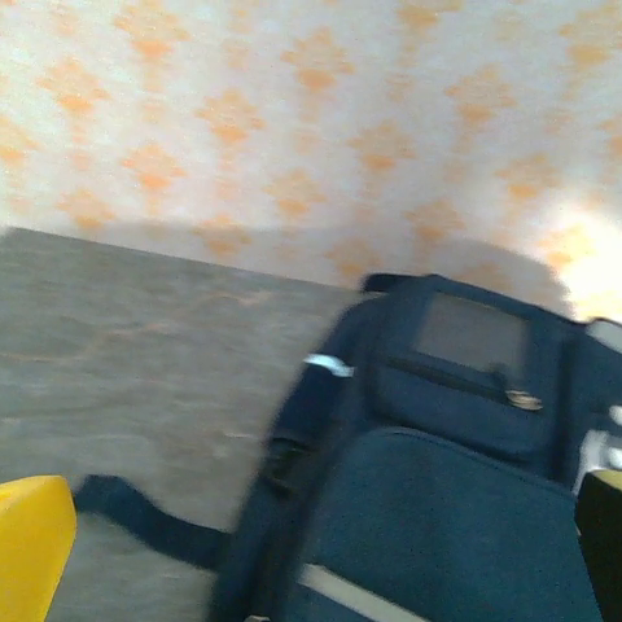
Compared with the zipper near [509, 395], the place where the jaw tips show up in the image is lower.
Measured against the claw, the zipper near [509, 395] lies right.
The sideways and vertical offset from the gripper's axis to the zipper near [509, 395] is 0.13 meters right and 0.13 meters down.
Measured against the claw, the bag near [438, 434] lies right.
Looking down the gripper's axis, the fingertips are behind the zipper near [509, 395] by 0.21 meters.
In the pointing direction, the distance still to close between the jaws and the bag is 0.18 meters.
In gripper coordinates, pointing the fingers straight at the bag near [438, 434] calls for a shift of 0.07 meters right and 0.13 meters down.
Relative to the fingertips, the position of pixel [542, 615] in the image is lower.
